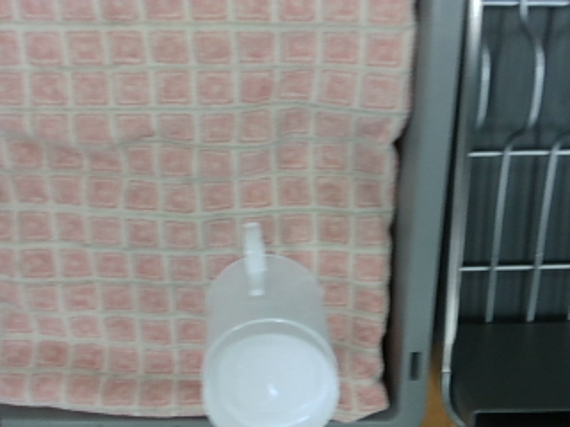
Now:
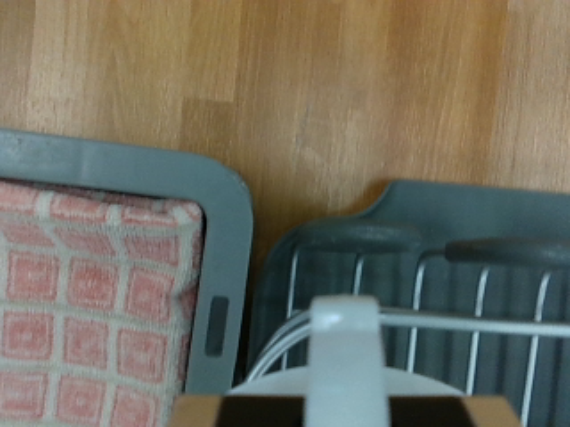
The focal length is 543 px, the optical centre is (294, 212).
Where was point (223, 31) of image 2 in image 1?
out of view
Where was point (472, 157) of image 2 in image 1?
out of view
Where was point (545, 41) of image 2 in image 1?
out of view
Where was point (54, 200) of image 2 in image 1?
out of view
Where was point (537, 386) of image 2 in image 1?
out of view
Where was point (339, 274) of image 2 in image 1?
out of view
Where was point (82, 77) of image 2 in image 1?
out of view
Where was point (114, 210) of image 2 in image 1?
out of view
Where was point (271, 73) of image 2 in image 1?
out of view
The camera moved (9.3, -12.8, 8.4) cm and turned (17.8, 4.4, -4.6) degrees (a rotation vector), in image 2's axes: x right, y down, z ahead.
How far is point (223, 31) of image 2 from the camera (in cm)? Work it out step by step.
In image 1: out of view, so can't triangulate
Depth ≈ 29.9 cm
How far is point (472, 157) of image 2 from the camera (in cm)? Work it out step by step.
In image 1: out of view, so can't triangulate
Depth ≈ 31.3 cm
